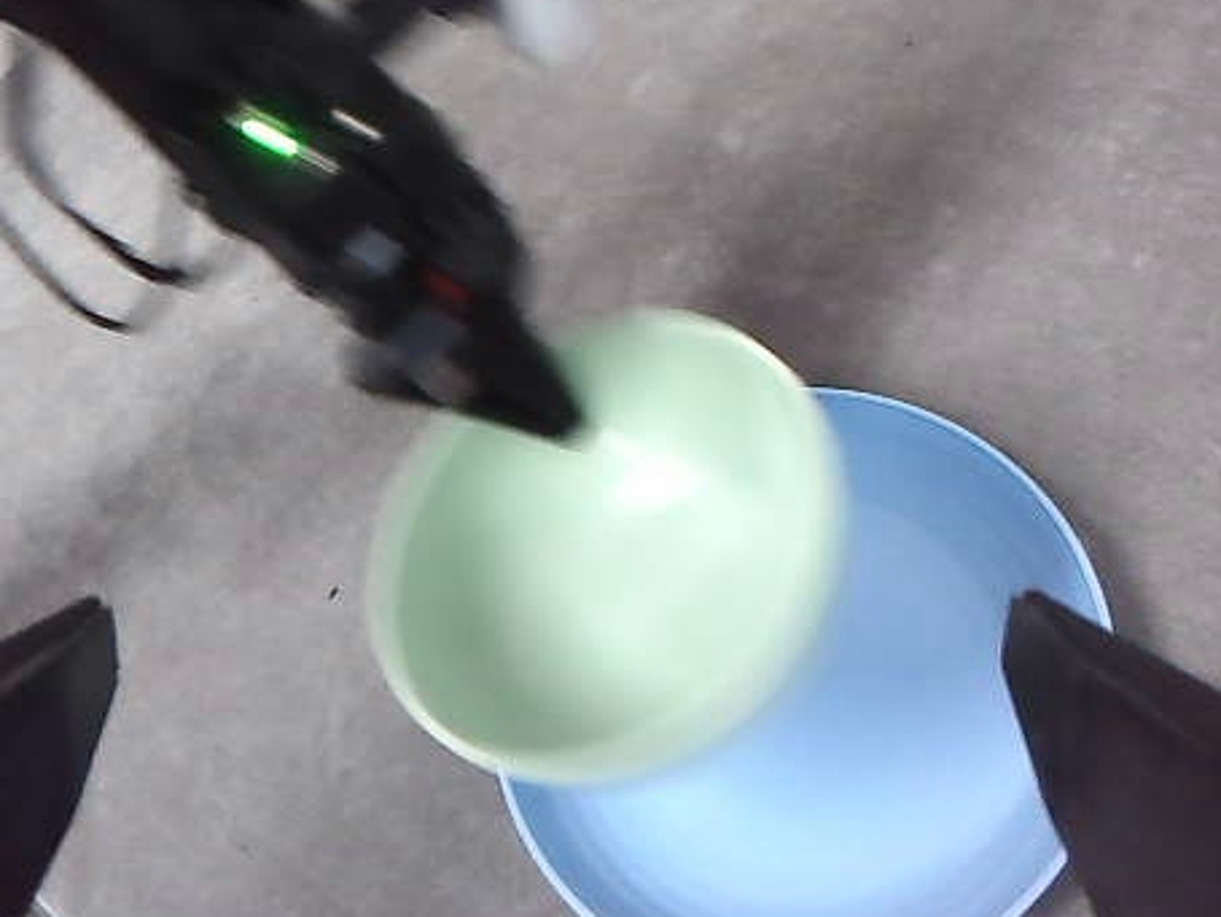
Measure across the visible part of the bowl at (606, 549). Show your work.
Physical size ≈ 13.9 cm
Edge pixels: (395, 695), (825, 418)
Size in pixels = √((825 - 395)² + (695 - 418)²) = 511 px
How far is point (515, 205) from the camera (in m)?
0.581
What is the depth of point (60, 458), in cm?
58.7
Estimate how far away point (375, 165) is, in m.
0.310
